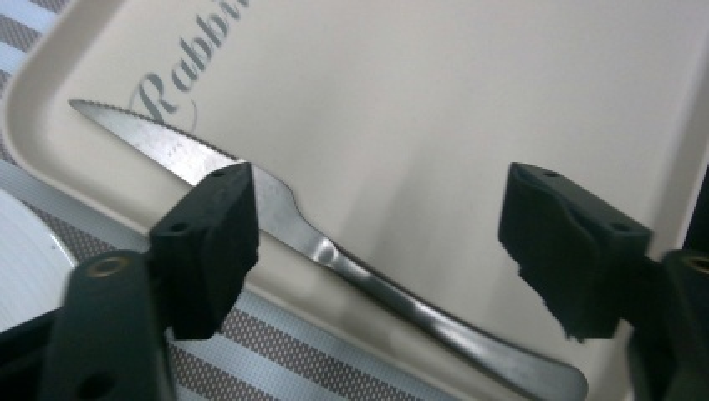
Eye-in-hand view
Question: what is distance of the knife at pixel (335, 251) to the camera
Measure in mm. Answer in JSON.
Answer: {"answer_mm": 147}

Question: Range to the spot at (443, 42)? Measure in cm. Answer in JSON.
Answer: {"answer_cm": 17.0}

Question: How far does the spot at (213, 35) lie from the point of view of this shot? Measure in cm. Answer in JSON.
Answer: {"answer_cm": 16.5}

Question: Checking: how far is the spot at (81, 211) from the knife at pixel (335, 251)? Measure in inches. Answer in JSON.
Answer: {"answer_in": 4.1}

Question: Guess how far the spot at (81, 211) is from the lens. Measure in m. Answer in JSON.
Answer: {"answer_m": 0.147}

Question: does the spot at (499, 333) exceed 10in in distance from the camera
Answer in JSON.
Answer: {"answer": false}

